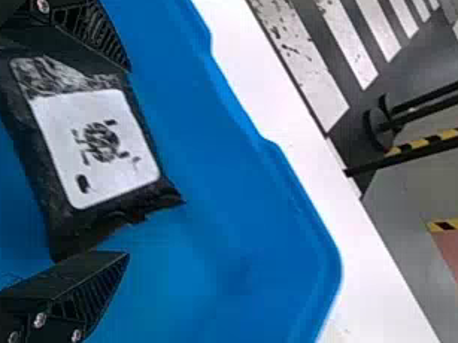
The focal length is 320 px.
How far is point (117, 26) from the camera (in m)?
0.234
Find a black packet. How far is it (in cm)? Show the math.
Position in the image: (45, 75)
Endpoints: (16, 151), (136, 102)
Size in the image = √((136 − 16)² + (151 − 102)²) = 130 px
Actual size ≈ 7.5 cm
Depth = focal length × actual size / size in the image = 320 × 7.5 / 130 = 18.5 cm
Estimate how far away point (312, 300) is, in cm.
22.8
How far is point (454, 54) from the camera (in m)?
4.851
